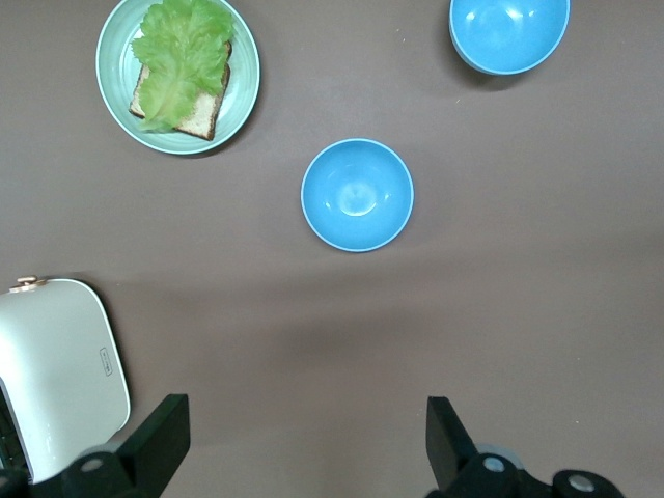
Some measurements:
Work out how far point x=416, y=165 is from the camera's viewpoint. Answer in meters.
0.524 meters

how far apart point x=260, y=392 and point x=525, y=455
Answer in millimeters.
400 millimeters

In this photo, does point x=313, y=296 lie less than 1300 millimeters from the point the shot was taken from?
Yes

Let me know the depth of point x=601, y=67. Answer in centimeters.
50.2 centimeters

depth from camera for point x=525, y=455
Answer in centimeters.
58.9 centimeters

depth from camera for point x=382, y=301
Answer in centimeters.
55.3 centimeters

